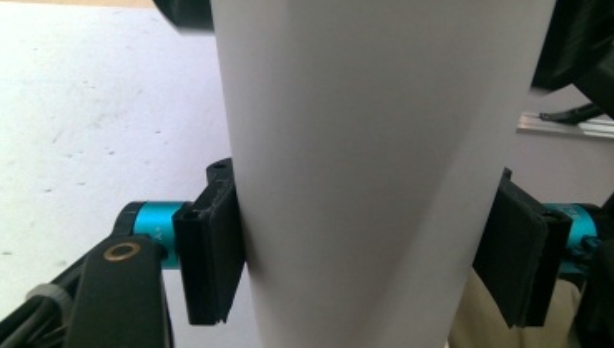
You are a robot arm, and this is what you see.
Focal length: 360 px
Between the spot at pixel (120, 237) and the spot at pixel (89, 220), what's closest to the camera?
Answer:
the spot at pixel (120, 237)
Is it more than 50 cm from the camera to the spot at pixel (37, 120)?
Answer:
no
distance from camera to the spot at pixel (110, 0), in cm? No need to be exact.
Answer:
approximately 40 cm
